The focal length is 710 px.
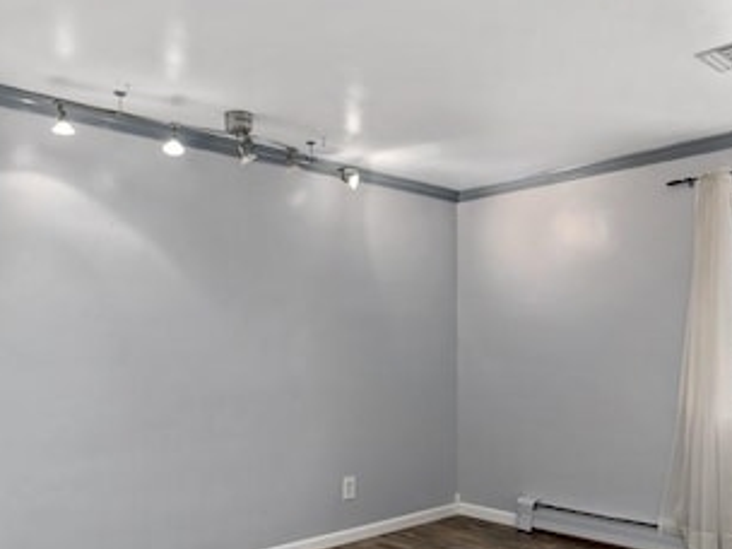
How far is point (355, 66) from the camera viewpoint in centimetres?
326

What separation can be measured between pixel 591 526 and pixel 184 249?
3151 millimetres

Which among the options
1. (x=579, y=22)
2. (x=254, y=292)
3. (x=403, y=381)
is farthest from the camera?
(x=403, y=381)

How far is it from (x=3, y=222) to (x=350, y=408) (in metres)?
2.39

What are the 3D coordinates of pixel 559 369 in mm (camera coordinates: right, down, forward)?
(1355, 679, 4923)

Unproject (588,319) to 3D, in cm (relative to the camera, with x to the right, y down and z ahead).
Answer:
(151, 32, 482)

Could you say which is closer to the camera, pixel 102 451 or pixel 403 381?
pixel 102 451

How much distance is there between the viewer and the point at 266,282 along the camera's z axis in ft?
14.3

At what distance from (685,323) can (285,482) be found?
8.65 feet

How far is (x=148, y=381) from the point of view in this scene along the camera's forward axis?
378 cm

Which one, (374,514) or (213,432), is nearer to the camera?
(213,432)

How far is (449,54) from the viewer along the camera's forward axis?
3128 mm

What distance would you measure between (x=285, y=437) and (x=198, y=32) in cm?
243

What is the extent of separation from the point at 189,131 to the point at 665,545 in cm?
374

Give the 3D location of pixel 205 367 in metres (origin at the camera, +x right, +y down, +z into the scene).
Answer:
(-0.92, 0.54, 4.03)

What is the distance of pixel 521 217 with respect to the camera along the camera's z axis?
17.3 ft

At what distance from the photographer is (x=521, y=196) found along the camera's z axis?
528 centimetres

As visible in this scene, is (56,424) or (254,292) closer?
(56,424)

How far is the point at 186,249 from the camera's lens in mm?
4007

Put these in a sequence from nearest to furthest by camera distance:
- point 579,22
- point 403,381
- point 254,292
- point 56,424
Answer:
point 579,22 < point 56,424 < point 254,292 < point 403,381

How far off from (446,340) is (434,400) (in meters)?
0.48

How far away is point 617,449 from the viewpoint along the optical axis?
4.56m

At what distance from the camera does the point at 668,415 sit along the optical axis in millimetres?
4344
